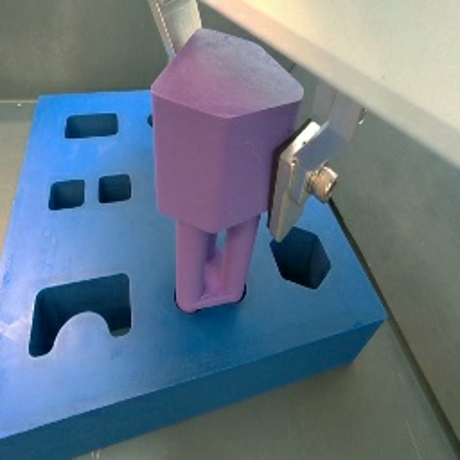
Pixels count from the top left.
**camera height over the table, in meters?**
0.200 m.

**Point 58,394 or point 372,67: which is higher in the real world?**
Point 372,67.

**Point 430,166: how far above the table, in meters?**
0.062 m.

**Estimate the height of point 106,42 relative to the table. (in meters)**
0.039 m.

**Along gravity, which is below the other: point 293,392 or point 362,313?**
Point 293,392.

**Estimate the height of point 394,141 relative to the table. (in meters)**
0.054 m.

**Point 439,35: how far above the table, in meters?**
0.182 m.

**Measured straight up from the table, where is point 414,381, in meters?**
0.000 m.

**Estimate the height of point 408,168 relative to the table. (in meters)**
0.052 m.

